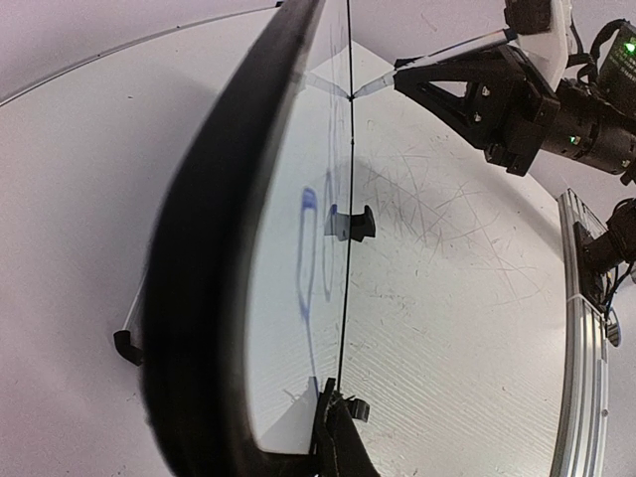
Prompt: Report the distance the marker @ <502, 37> lies ahead of the fingertips along the gripper's heading. Answer in millimetres. A rough figure will do. Say it as you would aloud.
Response: One hundred fifty-five millimetres.

Prompt: Is the marker @ <502, 37> sitting left or right of the fingertips?
Response: Right.

Prompt: Does pointing the jaws straight at the marker @ <502, 37> require an upward or a downward shift in the gripper camera image?
Response: Up.

